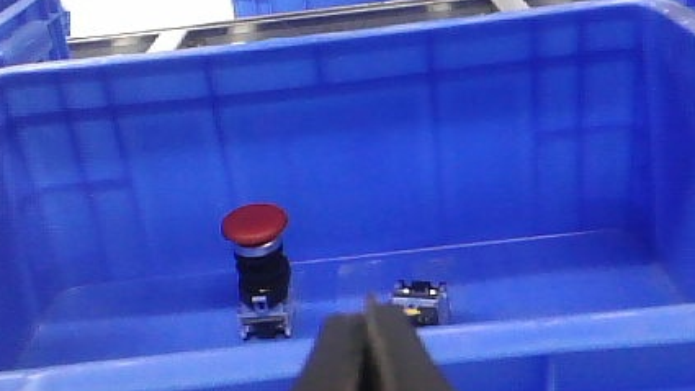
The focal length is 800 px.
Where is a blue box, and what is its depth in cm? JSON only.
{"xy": [79, 380], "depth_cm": 21.6}
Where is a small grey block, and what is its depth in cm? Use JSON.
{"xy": [417, 300], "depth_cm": 45.0}
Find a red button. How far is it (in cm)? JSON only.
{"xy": [255, 226], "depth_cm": 46.2}
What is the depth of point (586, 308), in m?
0.479
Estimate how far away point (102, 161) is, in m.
0.523
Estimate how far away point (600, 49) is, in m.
0.502
